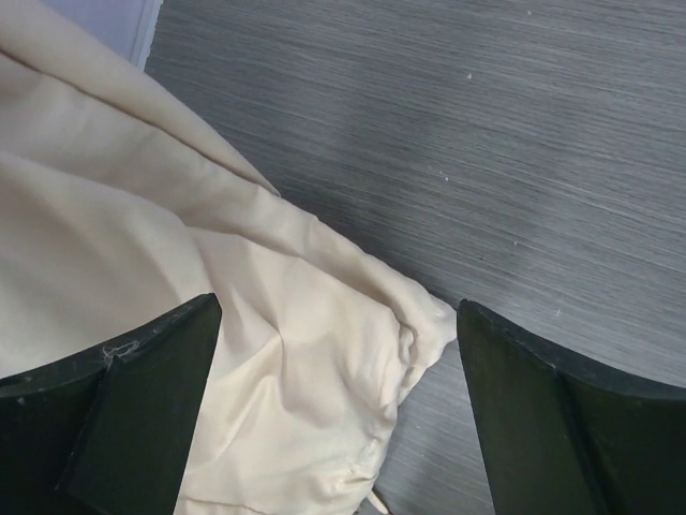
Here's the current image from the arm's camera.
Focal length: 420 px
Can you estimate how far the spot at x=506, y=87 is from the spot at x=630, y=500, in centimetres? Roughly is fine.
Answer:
Close to 28 centimetres.
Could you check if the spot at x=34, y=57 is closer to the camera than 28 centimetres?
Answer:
yes
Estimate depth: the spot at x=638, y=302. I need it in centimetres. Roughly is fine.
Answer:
The camera is 27 centimetres from the spot at x=638, y=302.
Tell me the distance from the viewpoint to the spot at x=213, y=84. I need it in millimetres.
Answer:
Around 350 millimetres.
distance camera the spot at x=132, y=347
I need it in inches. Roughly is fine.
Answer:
Approximately 4 inches.
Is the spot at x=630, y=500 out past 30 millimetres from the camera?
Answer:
yes
